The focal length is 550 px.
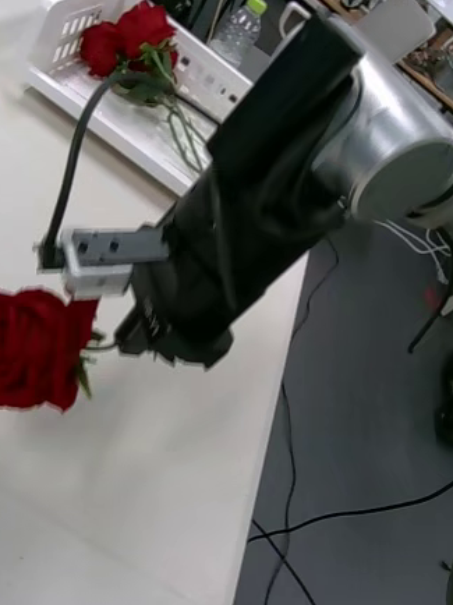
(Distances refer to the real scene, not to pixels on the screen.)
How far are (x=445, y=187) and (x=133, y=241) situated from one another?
193 mm

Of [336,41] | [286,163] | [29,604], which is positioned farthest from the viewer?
[29,604]

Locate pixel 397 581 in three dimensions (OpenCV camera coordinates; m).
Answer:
(0.516, 0.843, 1.699)

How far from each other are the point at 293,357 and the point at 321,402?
18.5 centimetres

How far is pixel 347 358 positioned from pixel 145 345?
6.156 ft

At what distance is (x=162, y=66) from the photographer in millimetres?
803

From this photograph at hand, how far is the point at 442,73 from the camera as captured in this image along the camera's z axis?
298.6cm

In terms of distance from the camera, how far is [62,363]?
36.8 centimetres

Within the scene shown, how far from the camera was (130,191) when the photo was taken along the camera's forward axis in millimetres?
718

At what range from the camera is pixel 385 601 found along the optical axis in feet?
5.352

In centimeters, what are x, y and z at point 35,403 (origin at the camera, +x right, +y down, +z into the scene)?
(-13.0, 6.9, 37.2)

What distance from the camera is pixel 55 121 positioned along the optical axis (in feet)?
2.345

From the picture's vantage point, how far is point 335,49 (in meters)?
0.259

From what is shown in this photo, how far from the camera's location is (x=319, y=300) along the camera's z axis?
233.7cm

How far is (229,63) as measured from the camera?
0.887 meters

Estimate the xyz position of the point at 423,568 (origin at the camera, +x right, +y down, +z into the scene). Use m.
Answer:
(0.624, 0.846, 1.793)

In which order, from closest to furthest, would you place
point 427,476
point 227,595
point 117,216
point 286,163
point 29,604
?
point 286,163, point 29,604, point 227,595, point 117,216, point 427,476

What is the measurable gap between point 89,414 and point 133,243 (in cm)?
20.6

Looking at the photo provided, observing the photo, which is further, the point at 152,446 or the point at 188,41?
the point at 188,41

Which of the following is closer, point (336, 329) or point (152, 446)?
point (152, 446)

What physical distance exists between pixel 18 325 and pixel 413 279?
2863 mm

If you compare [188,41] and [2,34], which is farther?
[188,41]

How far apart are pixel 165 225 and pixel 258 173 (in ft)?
0.296
